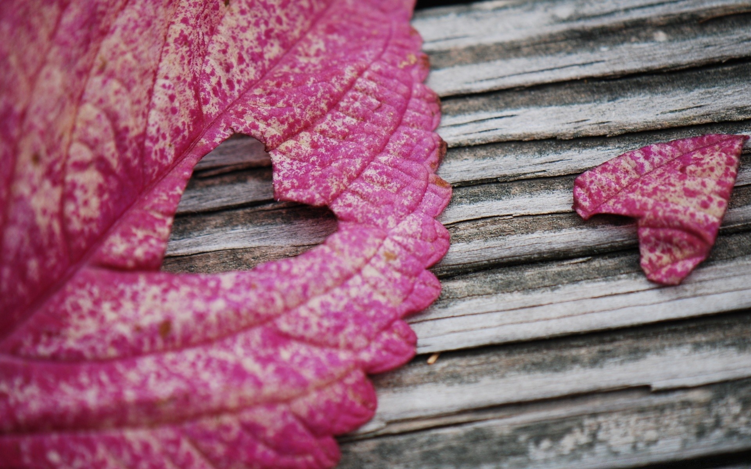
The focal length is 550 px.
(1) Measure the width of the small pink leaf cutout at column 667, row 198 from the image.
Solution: roughly 1.9 cm
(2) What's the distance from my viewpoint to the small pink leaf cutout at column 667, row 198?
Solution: roughly 7.8 cm
